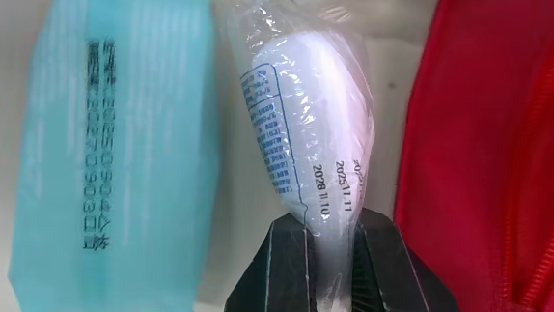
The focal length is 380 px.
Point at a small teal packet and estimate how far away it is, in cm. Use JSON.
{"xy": [121, 166], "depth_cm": 8.7}
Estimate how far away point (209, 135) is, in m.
0.09
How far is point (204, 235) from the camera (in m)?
0.09
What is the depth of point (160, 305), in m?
0.10
